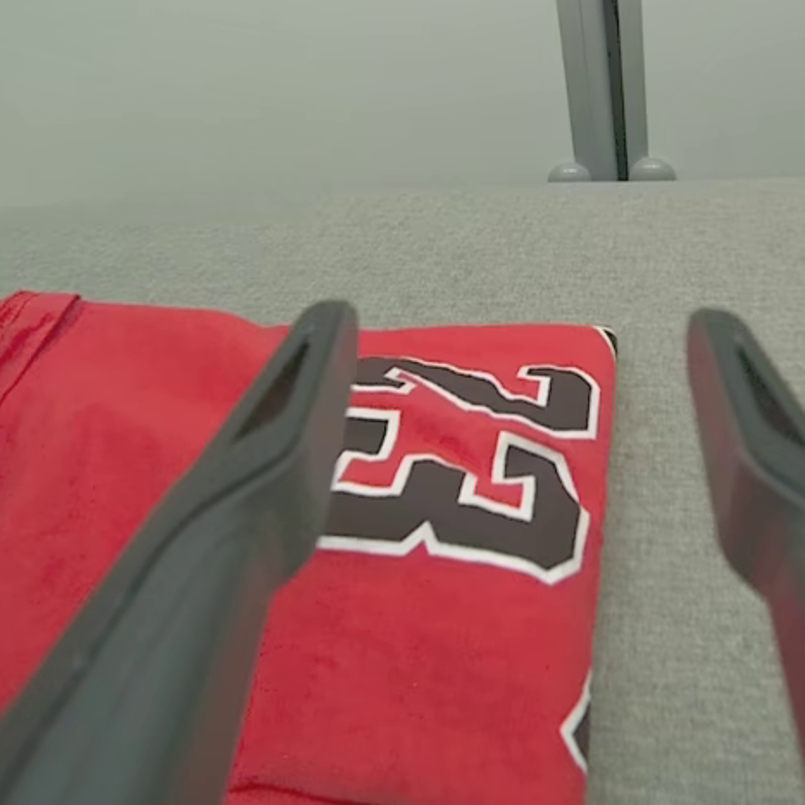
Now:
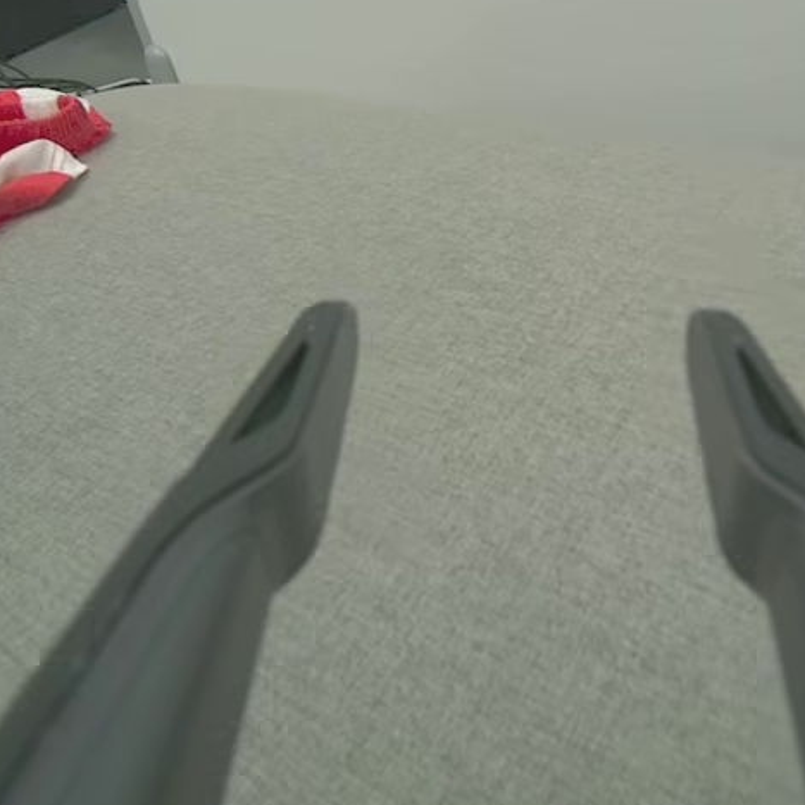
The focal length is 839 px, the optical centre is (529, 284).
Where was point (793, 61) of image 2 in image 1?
[374, 119]
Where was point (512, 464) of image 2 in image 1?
hidden
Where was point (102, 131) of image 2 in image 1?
out of view
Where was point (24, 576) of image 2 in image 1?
out of view
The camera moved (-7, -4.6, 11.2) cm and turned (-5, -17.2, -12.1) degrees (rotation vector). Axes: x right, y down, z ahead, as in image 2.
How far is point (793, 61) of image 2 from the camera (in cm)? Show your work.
In image 1: (374, 119)
Lens distortion: small
Without the rotation = (374, 119) rotated by (5, 17.2, 12.1) degrees = (672, 39)
Shift in x = 672 - 793 = -121 px
Pixels from centre = 672 - 529 = 143 px
Depth = (focal length * move right - pixels from centre * move ahead) / shift = (839 * (-7) - 143 * 11.2) / (-121) = (-5873 - 1601.6) / (-121) = -7474.6 / (-121) = 61.8 cm
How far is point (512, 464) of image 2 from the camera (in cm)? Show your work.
In image 1: hidden, so can't triangulate
Depth by eye ≈ 21.2 cm
